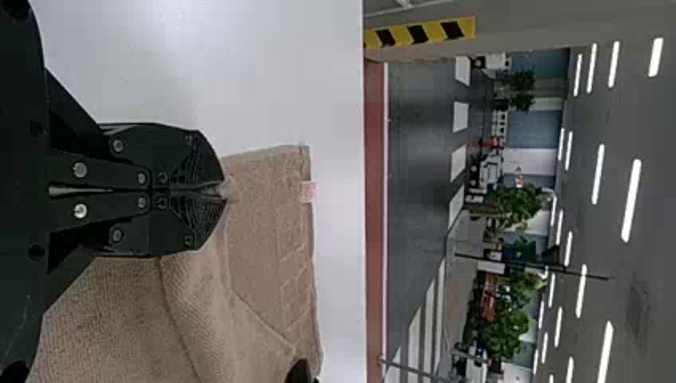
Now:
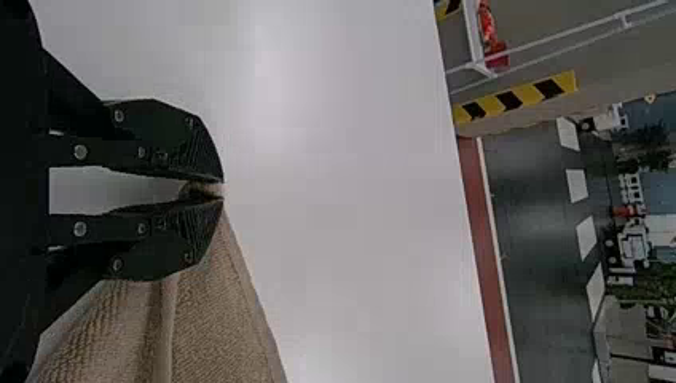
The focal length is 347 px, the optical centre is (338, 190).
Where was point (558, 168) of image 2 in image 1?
[449, 100]
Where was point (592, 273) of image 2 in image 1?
[456, 192]
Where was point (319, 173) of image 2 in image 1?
[252, 125]
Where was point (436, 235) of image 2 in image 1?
[337, 173]
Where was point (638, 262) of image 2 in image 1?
[490, 185]
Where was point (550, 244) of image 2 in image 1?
[429, 167]
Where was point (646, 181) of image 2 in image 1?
[511, 118]
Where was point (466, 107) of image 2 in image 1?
[379, 33]
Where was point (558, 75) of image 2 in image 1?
[462, 19]
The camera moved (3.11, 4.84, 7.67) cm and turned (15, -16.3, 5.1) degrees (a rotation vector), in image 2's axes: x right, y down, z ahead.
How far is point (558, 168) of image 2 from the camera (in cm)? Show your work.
Same point in image 1: (449, 100)
Lens distortion: small
Without the rotation = (449, 100) rotated by (-15, 16.3, -5.1) degrees = (560, 172)
Disparity in y = 172 − 168 = 4 px, too small to triangulate
Depth by eye ≈ 509.2 cm
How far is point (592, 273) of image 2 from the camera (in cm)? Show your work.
Same point in image 1: (456, 192)
Lens distortion: small
Without the rotation = (456, 192) rotated by (-15, 16.3, -5.1) degrees = (593, 276)
Disparity in y = 276 − 273 = 3 px, too small to triangulate
Depth by eye ≈ 593.9 cm
